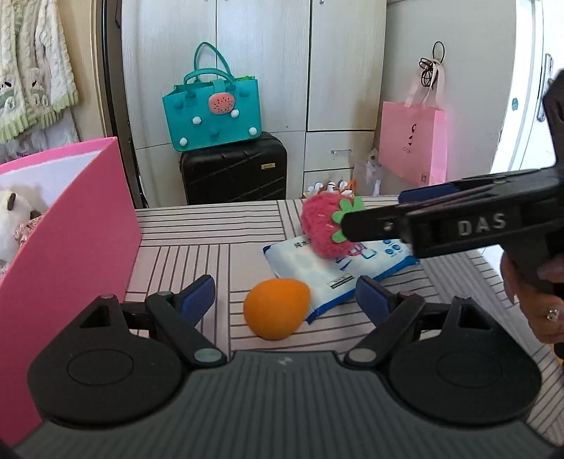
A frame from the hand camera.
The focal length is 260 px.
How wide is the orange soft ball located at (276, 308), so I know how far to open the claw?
Probably around 2 inches.
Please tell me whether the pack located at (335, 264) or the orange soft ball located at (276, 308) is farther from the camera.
That's the pack.
